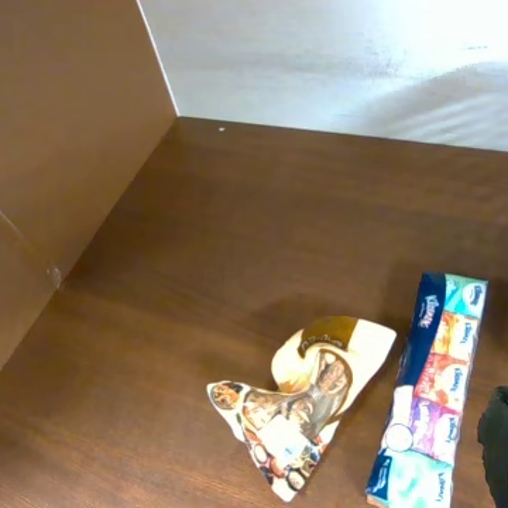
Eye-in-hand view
side shift to align with the beige snack packet at x=328, y=360 ... 0.085 metres right
the beige snack packet at x=328, y=360 forward distance from tips along the approach axis ... 0.343 metres
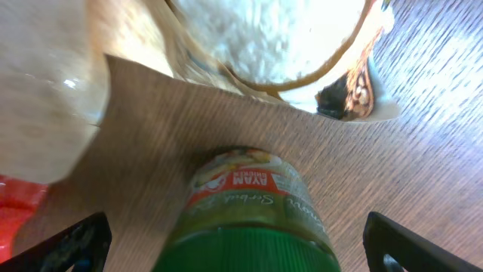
side shift to align with the green jar ... 0.003 metres right
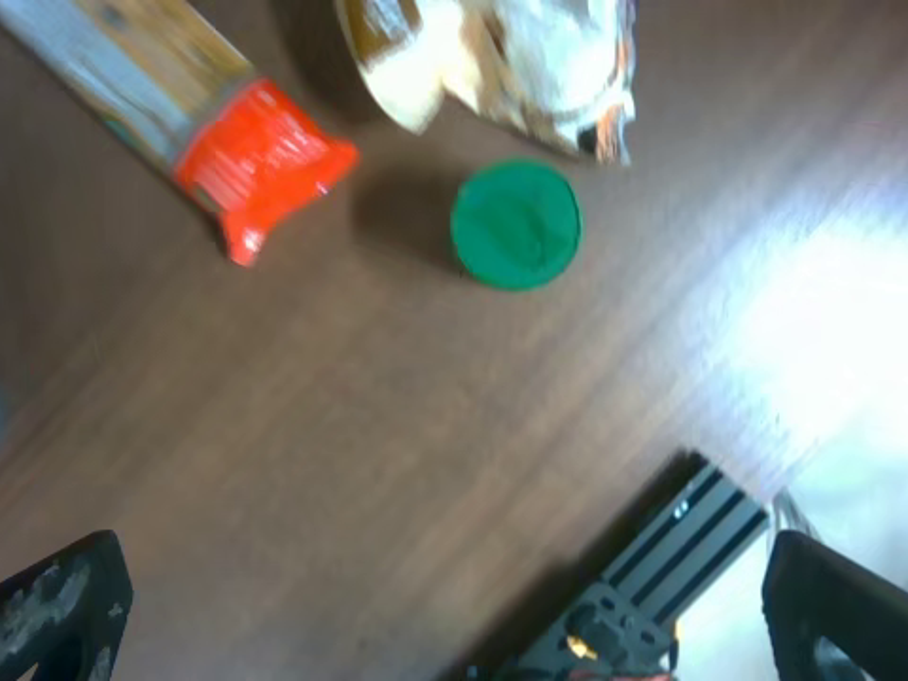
side shift to align with the beige snack packet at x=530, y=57 ... 0.041 metres right
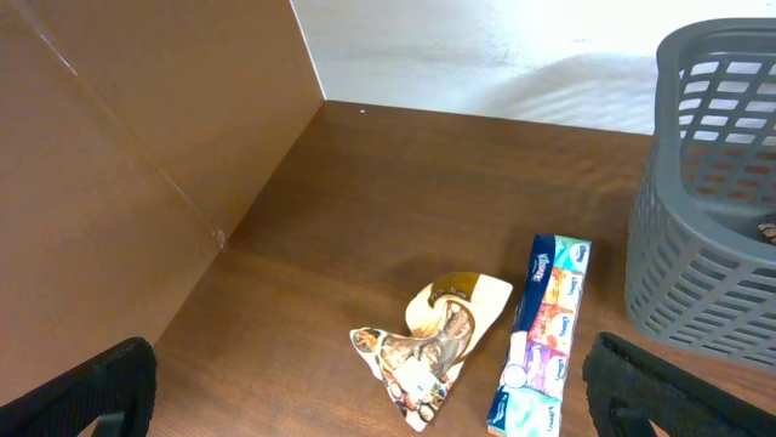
side shift to align with the beige snack packet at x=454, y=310 ... 0.085 metres right
